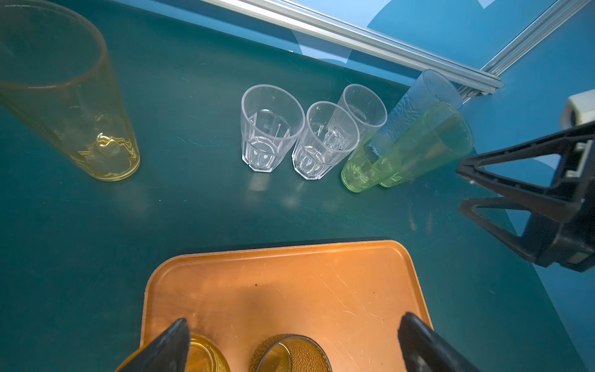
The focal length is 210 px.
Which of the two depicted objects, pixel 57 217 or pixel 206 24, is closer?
pixel 57 217

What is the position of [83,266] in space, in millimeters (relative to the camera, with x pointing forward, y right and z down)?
(214, -217, 58)

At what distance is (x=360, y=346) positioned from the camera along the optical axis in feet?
0.908

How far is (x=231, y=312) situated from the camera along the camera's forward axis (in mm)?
241

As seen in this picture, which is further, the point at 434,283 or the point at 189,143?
the point at 434,283

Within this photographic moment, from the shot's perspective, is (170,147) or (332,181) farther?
(332,181)

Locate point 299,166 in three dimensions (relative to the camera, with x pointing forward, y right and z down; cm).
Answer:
(33.6, 0.9, -5.8)

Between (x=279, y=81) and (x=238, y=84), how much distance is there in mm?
85

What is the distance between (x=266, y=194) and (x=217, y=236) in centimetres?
9.0

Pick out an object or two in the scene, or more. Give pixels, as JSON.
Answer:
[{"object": "short green glass", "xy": [367, 164]}]

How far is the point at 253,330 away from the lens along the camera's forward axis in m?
0.242

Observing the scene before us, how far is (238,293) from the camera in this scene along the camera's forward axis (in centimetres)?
25.0

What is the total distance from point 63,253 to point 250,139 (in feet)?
0.744

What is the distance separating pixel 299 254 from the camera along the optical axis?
29.4 centimetres

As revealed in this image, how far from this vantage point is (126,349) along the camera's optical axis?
203mm

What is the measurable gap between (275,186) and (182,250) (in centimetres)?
15.0

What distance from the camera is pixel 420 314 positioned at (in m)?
0.324

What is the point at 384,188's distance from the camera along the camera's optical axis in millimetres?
405
